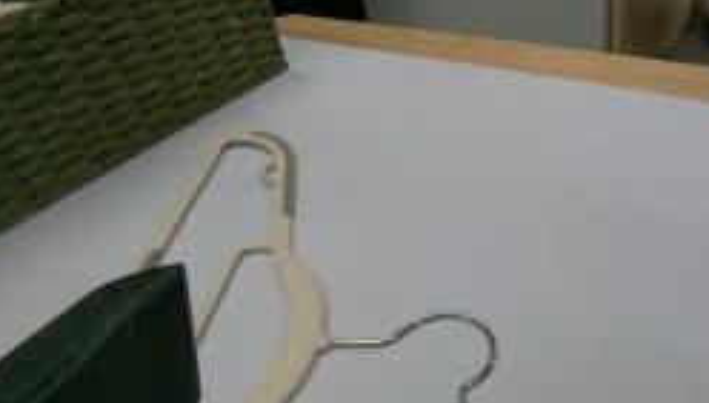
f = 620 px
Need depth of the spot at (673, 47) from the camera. 1746 mm
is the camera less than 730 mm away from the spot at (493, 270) yes
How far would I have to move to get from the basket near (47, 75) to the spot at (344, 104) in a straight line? 201 mm
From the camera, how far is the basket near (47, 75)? 442 mm
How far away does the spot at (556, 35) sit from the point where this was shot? 1536 mm
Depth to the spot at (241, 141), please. 476 mm
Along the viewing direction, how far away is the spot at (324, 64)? 576 mm
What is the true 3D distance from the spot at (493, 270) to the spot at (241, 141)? 241 mm
